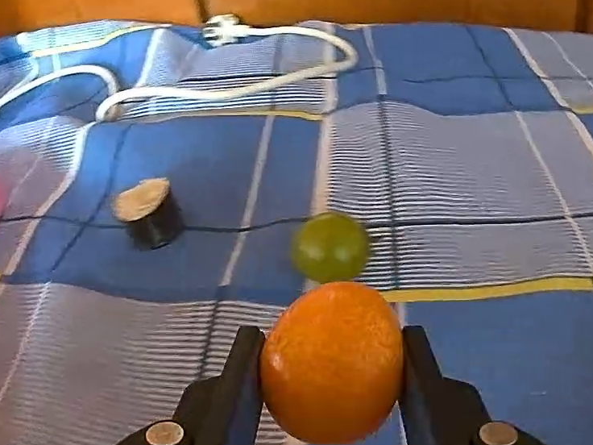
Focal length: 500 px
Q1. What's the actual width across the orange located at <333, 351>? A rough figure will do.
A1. The span of the orange located at <333, 351> from edge to edge is 32 mm.

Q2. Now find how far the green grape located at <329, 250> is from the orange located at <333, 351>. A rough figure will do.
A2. From the orange located at <333, 351> to the green grape located at <329, 250> it is 108 mm.

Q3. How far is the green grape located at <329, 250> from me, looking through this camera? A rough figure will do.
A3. The distance between the lens and the green grape located at <329, 250> is 209 mm.

